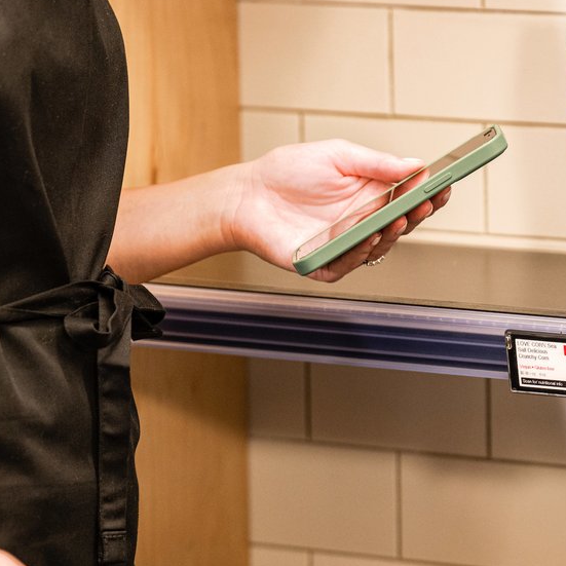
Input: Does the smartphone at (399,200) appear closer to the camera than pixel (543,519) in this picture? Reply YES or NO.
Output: YES
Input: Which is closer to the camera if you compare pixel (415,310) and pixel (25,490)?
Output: Pixel (25,490)
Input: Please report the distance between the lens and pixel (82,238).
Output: 4.3 ft
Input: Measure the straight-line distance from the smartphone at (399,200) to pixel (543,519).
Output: 1.8 ft
